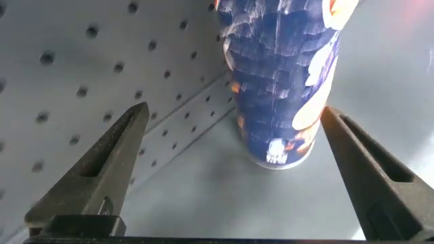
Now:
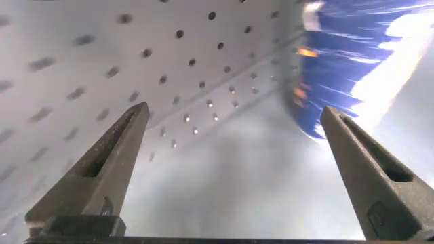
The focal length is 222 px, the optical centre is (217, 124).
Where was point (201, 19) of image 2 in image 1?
[140, 49]
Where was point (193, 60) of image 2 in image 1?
[139, 92]
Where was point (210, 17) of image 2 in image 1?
[151, 47]
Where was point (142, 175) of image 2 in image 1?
hidden
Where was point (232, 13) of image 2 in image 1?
[174, 40]
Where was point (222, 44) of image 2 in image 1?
[169, 72]
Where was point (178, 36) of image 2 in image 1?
[117, 69]
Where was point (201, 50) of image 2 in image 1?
[146, 81]
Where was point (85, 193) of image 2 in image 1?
on the gripper
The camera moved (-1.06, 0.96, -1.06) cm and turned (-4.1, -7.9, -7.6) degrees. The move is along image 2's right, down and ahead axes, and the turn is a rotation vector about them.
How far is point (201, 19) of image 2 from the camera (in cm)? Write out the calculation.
In image 1: (140, 49)
Lens distortion: small
With the camera's turn undone = (140, 49) rotated by (4.1, 7.9, 7.6) degrees = (183, 26)
Parallax in x = 183 - 201 = -18 px
Pixels from centre = 183 - 217 = -34 px
Depth = (focal length · move right - pixels from centre · move ahead) / parallax = (222 · (-1.06) - (-34) · (-1.06)) / (-18) = (-235.32 - 36.04) / (-18) = -271.36 / (-18) = 15.1 cm
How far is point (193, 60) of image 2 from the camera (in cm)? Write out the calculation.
In image 1: (139, 92)
Lens distortion: small
With the camera's turn undone = (139, 92) rotated by (4.1, 7.9, 7.6) degrees = (177, 69)
Parallax in x = 177 - 193 = -16 px
Pixels from centre = 177 - 217 = -40 px
Depth = (focal length · move right - pixels from centre · move ahead) / parallax = (222 · (-1.06) - (-40) · (-1.06)) / (-16) = (-235.32 - 42.4) / (-16) = -277.72 / (-16) = 17.4 cm
